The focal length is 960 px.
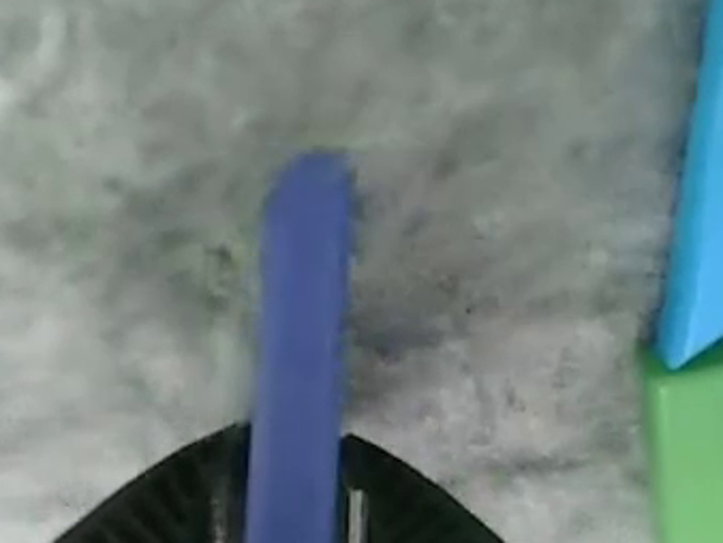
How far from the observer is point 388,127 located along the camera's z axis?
10.8 centimetres

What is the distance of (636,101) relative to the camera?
10.8 centimetres

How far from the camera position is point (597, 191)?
113 mm

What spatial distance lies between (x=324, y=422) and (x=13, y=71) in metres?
0.051

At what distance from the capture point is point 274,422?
4.27 inches

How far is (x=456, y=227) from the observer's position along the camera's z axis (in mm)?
115

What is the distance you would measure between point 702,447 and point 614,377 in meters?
0.014

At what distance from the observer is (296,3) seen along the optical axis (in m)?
0.101

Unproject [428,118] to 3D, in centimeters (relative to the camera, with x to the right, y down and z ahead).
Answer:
(0.7, -1.7, 10.8)

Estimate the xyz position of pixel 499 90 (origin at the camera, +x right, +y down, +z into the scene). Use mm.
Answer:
(15, -20, 107)

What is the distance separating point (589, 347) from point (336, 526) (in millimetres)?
40

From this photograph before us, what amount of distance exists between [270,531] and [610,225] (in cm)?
5.4

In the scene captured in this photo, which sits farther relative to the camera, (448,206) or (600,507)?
(600,507)

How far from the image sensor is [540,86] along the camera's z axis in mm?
107

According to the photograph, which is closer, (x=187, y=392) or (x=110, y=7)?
(x=110, y=7)

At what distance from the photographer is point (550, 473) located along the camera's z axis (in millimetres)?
134

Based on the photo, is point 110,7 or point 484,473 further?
point 484,473

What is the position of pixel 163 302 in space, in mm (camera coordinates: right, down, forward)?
(-24, 4, 117)

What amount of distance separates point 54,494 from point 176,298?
3.6cm

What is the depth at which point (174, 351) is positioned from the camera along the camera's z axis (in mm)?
121

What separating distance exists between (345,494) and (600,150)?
1.99 inches
